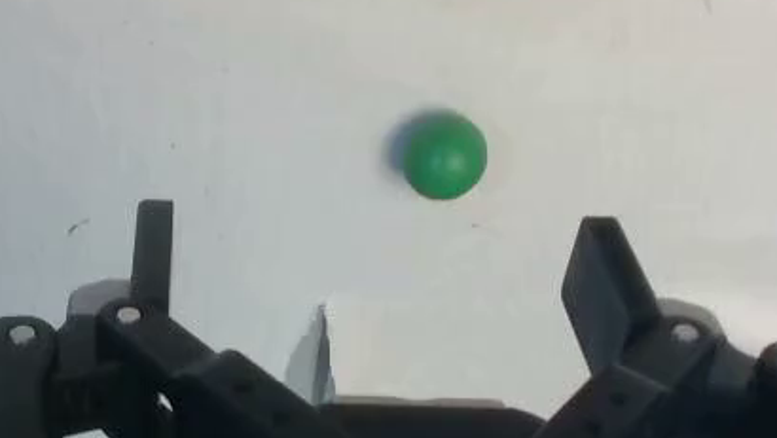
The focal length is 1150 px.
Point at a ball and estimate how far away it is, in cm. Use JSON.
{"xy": [442, 156], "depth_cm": 57.6}
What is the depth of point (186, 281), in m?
0.679
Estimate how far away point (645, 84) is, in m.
0.585
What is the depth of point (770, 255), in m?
0.663
